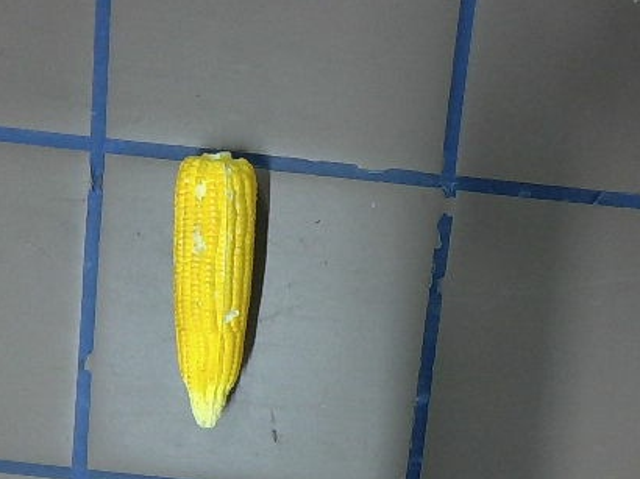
Before the grasp: does the corn fit within a 0.03 m grip aperture? (Y/N)

N

Longest visible extent of the corn? Measure in m. Tell me briefly.

0.187 m end to end.

